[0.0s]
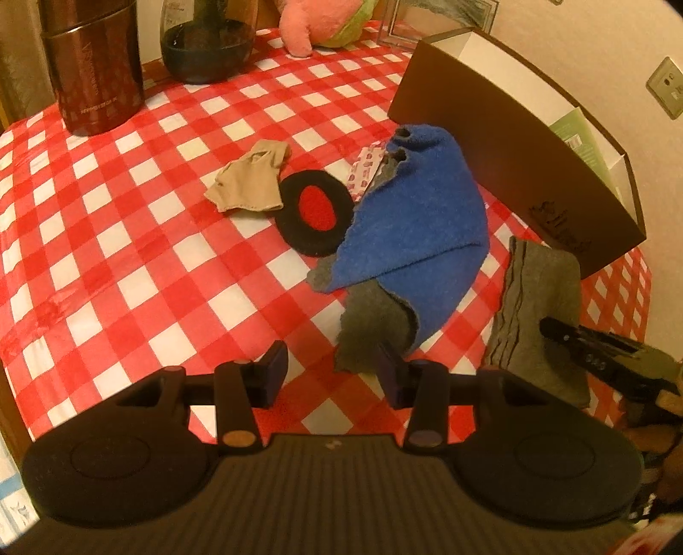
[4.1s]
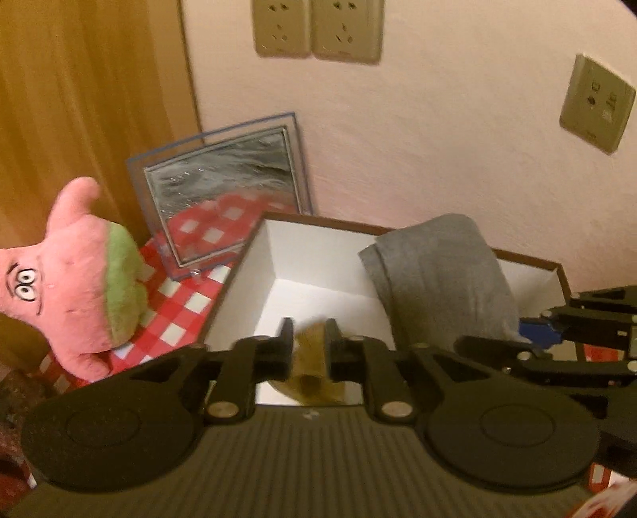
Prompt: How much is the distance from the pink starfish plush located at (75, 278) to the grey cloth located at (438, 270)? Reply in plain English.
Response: Somewhere around 31.9 centimeters.

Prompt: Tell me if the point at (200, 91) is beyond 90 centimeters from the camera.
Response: No.

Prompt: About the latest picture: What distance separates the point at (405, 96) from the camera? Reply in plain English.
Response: Looks like 29.0 centimeters.

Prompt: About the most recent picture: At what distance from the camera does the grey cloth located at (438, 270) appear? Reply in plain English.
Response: Close to 17.1 centimeters.

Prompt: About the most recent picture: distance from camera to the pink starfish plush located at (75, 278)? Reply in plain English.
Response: Estimated at 22.7 centimeters.

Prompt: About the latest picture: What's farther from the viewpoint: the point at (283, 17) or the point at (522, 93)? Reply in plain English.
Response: Looks like the point at (283, 17).

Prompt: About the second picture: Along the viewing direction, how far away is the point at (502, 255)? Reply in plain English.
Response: Approximately 25.9 centimeters.

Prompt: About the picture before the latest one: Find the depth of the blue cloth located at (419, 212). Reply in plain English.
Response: Approximately 25.6 centimeters.

